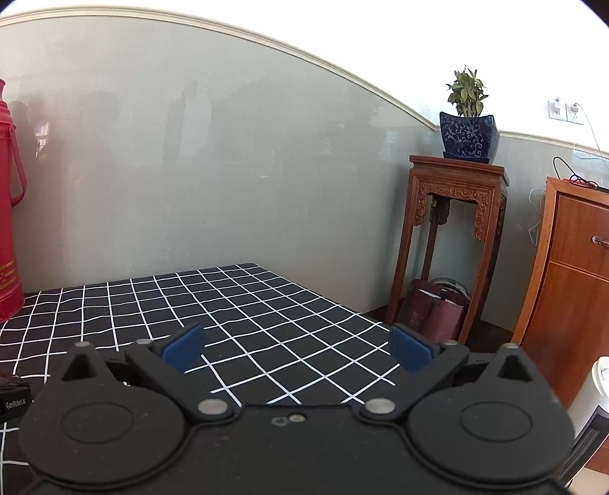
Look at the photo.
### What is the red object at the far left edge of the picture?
A thermos flask with a handle

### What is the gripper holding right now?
Nothing

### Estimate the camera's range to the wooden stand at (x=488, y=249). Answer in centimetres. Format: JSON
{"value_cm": 66.4}

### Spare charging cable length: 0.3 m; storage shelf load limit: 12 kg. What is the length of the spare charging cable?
The spare charging cable is 0.3 m long.

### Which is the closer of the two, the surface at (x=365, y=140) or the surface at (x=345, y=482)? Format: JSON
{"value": "surface at (x=345, y=482)"}

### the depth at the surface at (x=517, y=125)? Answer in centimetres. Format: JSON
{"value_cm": 81.0}

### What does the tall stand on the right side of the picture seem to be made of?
Wood

